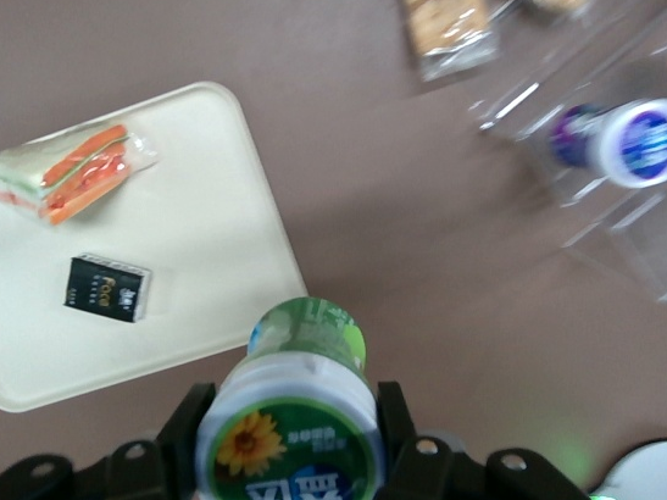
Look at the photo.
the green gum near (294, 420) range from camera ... 12.3 centimeters.
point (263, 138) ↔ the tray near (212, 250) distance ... 12.8 centimeters.
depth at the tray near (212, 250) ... 48.8 centimeters.
